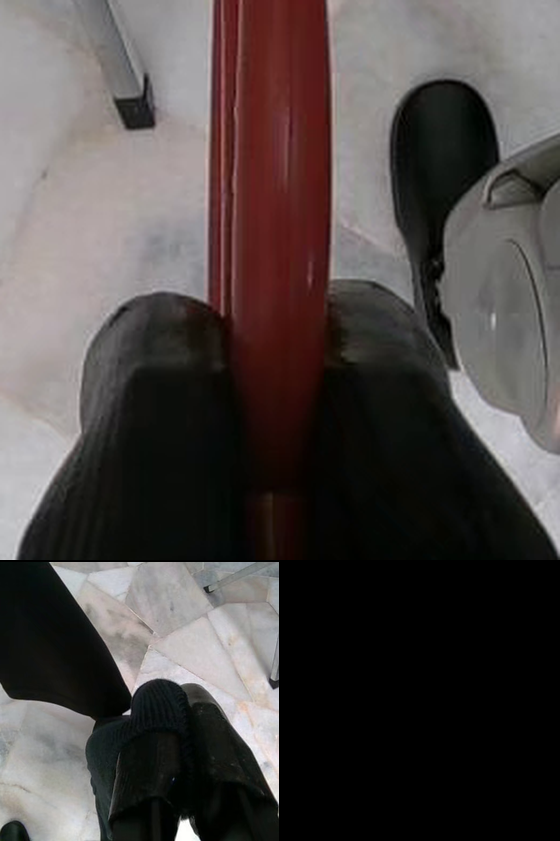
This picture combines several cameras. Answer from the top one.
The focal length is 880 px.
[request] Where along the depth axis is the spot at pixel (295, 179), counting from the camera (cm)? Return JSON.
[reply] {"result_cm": 7.0}
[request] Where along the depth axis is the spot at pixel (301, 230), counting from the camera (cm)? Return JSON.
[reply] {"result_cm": 7.0}
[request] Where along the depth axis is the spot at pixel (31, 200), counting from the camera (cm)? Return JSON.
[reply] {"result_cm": 63.4}
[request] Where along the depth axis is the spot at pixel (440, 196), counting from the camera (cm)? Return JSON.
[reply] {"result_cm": 58.2}
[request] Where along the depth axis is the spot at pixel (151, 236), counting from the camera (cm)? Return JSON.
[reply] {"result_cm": 63.7}
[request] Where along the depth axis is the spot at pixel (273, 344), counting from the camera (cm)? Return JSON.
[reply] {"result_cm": 7.1}
